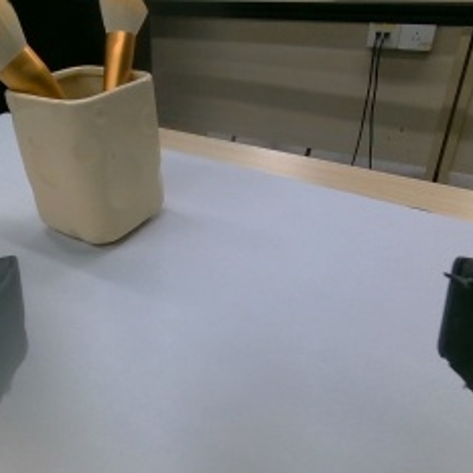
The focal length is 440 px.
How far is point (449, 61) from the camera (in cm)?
118.7
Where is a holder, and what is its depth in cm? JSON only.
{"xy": [86, 134], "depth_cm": 27.1}
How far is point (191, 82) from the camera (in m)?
1.673
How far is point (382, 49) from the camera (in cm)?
125.8
